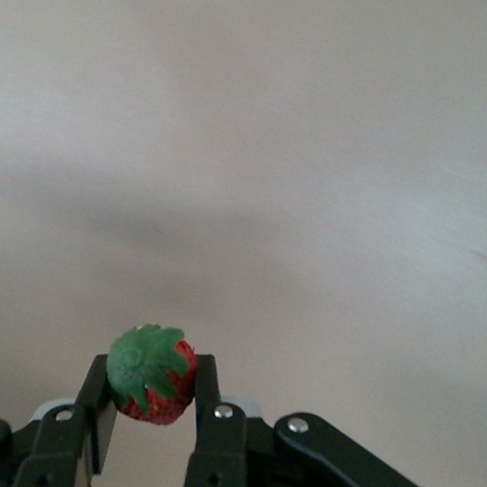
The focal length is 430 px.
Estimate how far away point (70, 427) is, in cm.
11.1
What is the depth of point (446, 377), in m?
0.31
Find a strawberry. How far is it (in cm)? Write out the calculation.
Position in the image: (152, 376)
Endpoints: (143, 420), (157, 325)
Size in pixels = sqrt((157 - 143)^2 + (420 - 325)^2) = 96 px
Actual size: about 3.0 cm
Depth = focal length * actual size / size in pixels = 430 * 3.0 / 96 = 13.4 cm
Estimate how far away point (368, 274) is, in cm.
32.3
